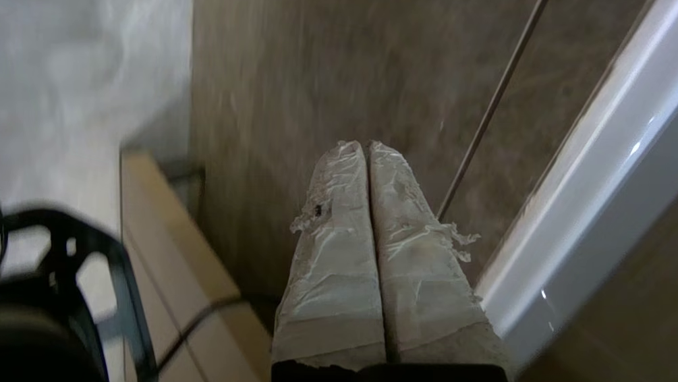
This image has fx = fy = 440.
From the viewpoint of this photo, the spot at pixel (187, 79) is 753 millimetres away.
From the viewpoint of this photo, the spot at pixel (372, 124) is 454 millimetres away.
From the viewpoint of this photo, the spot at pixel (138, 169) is 760 millimetres away.
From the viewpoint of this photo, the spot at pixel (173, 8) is 656 millimetres away.
